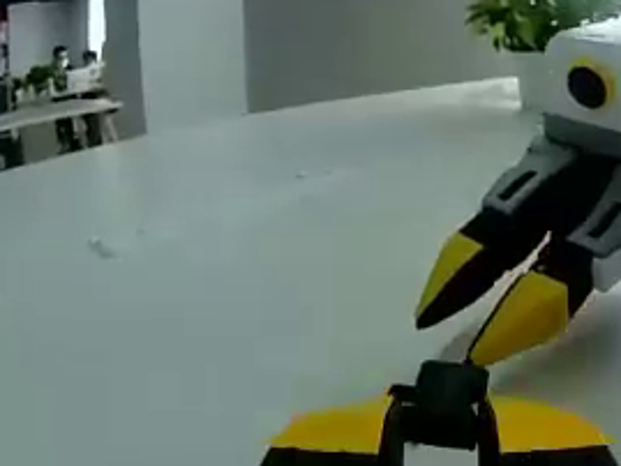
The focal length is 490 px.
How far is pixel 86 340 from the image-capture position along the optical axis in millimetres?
242

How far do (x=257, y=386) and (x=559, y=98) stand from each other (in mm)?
201

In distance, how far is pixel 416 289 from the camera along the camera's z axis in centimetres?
27.5

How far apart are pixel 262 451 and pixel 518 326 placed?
11.6 centimetres

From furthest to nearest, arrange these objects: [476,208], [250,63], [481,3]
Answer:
[250,63] > [481,3] > [476,208]

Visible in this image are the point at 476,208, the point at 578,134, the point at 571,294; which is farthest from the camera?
the point at 476,208

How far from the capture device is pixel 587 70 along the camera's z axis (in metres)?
0.192

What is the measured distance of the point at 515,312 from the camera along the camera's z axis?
0.630ft

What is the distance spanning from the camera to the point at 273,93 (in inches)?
154.92

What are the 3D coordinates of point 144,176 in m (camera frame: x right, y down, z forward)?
(-0.203, -0.062, 0.564)

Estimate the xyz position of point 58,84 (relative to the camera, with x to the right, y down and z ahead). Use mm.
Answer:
(-2293, -1189, 3759)

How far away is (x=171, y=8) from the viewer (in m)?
2.845

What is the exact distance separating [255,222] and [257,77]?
387.7cm

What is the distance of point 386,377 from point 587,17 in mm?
936

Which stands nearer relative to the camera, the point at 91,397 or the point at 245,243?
the point at 91,397

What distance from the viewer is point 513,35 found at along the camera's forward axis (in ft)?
3.031

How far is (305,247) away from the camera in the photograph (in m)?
0.343

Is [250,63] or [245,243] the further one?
[250,63]

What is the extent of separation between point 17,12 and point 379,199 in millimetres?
5764

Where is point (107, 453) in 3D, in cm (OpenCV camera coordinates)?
(-8.4, 8.7, 16.7)

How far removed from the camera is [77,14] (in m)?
4.790

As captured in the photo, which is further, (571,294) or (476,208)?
(476,208)

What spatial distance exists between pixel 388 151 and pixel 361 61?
279.6 centimetres
